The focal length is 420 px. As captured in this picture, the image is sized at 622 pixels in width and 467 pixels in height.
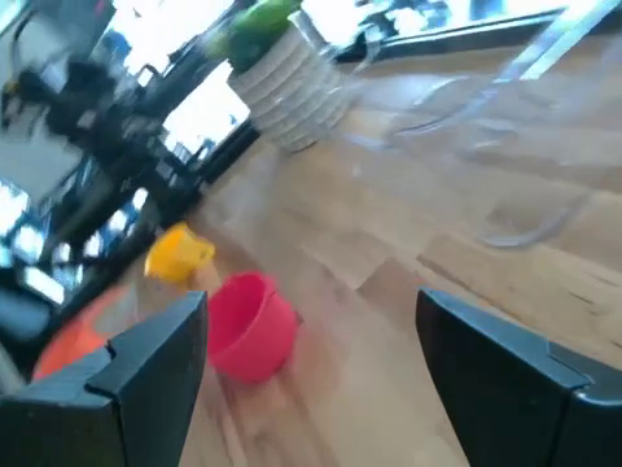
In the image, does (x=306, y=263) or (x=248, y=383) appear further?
(x=306, y=263)

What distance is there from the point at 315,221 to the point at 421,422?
0.771 ft

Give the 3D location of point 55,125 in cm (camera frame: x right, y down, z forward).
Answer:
(-31.1, -13.1, 48.2)

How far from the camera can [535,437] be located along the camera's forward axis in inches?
2.66

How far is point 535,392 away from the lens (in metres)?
0.067

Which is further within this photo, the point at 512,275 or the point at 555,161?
the point at 555,161

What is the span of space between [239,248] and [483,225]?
28.5 centimetres

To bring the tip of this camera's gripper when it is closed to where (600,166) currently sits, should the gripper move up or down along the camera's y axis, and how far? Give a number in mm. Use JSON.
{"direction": "up", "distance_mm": 58}

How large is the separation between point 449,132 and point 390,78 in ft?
0.637

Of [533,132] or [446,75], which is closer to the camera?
[533,132]

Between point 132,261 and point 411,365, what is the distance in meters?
0.590

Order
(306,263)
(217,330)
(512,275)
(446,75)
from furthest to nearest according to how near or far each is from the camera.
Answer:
(446,75) > (306,263) > (217,330) > (512,275)

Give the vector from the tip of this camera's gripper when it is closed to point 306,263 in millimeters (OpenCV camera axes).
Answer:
(-6, 9, 271)

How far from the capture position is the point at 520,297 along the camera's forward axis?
23.5 centimetres

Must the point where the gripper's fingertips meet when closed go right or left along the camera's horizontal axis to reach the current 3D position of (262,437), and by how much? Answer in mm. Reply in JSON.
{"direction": "left", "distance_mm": 34}

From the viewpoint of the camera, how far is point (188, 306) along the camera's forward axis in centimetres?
9.1

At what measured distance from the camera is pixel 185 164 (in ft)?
2.406

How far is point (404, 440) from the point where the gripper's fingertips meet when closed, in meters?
0.148

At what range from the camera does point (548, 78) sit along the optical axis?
13.55 inches

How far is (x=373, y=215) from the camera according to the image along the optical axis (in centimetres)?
36.6

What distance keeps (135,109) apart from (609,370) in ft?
1.958

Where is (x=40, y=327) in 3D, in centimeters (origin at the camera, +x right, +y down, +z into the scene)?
(-49.1, 17.1, 71.9)

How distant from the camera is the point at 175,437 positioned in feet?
0.263

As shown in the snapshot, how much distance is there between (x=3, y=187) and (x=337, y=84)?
3393mm

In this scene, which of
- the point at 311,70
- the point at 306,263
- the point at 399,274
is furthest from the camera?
the point at 311,70

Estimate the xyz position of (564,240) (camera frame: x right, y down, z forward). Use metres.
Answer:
(0.139, 0.004, 0.242)

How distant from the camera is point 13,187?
282.7cm
